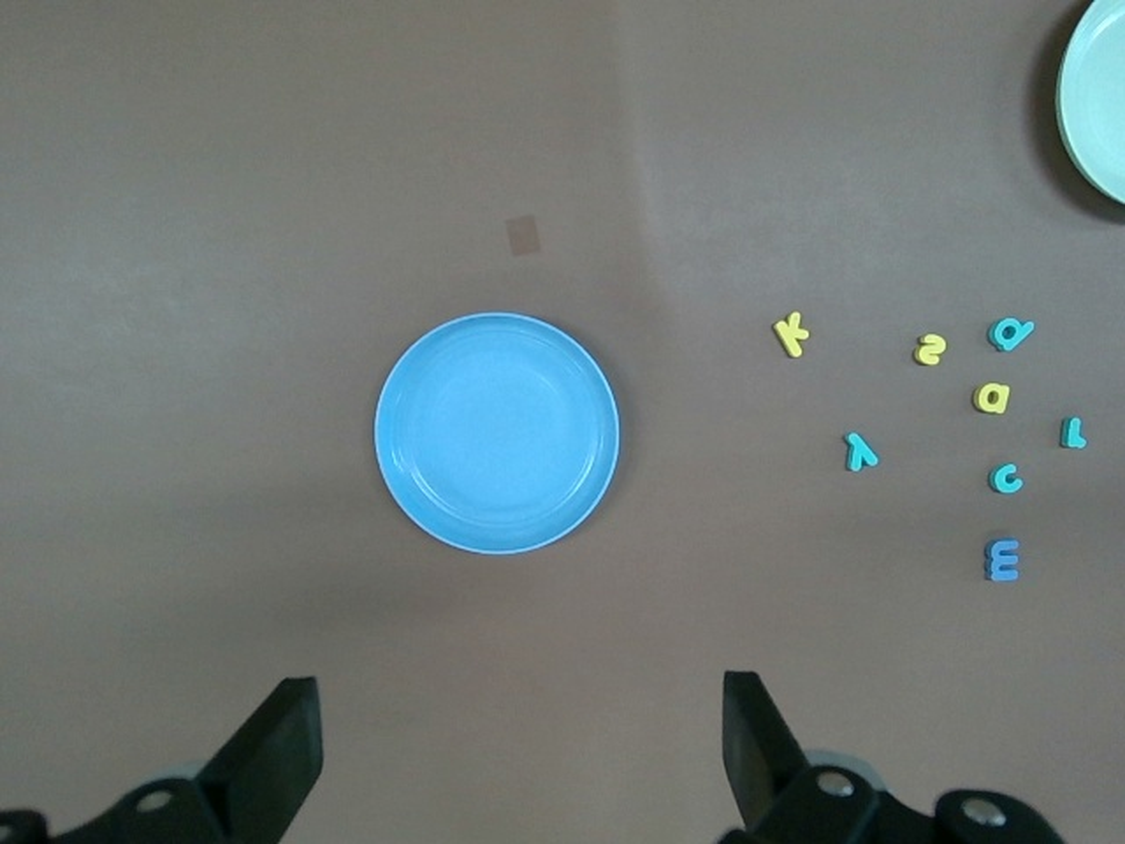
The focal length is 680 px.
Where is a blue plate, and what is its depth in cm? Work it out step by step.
Position in the image: (500, 433)
Opposite edges: (375, 434), (619, 434)
Size in pixels = 619 - 375 = 244 px
Actual size ≈ 19.8 cm
Depth = focal length · actual size / size in pixels = 680 · 19.8 / 244 = 55.2 cm
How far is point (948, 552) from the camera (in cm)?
59.3
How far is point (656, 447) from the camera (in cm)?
57.8
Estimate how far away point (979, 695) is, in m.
0.610
